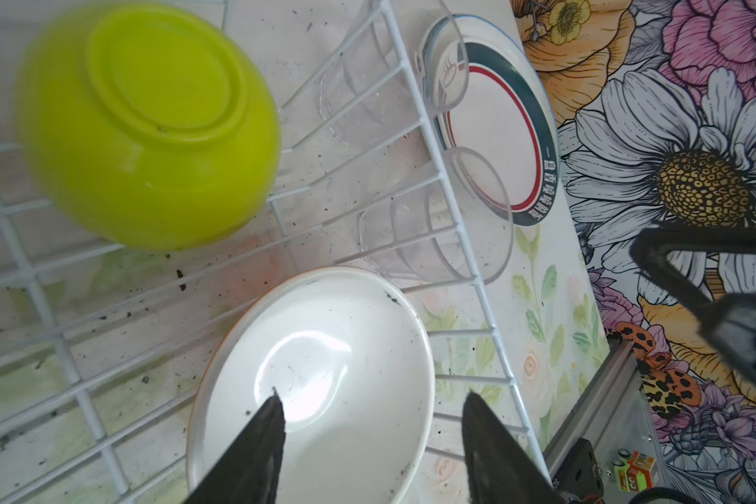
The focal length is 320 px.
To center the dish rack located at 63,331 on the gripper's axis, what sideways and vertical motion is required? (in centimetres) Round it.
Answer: It's 15 cm left and 2 cm down in the gripper's frame.
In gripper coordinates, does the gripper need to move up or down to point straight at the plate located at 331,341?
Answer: To aim directly at the plate located at 331,341, the end effector must shift, in its own frame, down.
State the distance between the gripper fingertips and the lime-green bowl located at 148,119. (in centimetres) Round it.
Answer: 12 cm.
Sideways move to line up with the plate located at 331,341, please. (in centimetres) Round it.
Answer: 2 cm left, roughly.
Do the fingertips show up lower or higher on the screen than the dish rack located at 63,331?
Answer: In the photo, the fingertips appear lower than the dish rack located at 63,331.
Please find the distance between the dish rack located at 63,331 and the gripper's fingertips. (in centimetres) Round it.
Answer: Roughly 16 cm.
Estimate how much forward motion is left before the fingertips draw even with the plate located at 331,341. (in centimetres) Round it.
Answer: The plate located at 331,341: 8 cm.
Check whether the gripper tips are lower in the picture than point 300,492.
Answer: No.
